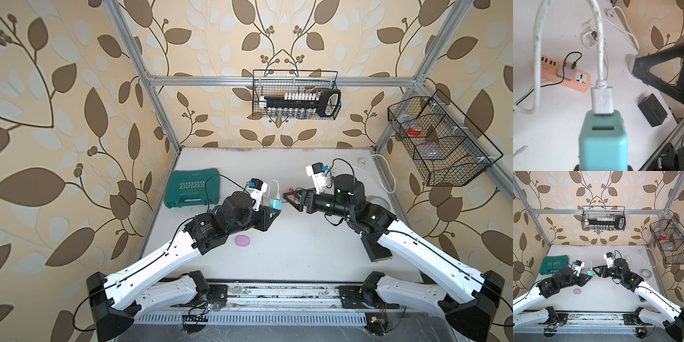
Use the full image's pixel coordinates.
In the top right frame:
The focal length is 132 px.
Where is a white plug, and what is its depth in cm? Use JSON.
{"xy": [602, 100], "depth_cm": 9.0}
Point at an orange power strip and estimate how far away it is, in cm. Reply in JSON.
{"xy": [549, 71], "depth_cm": 34.8}
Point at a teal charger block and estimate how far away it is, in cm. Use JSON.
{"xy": [603, 153], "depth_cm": 7.1}
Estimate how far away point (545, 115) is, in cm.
33.0
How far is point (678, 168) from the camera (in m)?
0.397
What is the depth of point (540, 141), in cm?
30.5
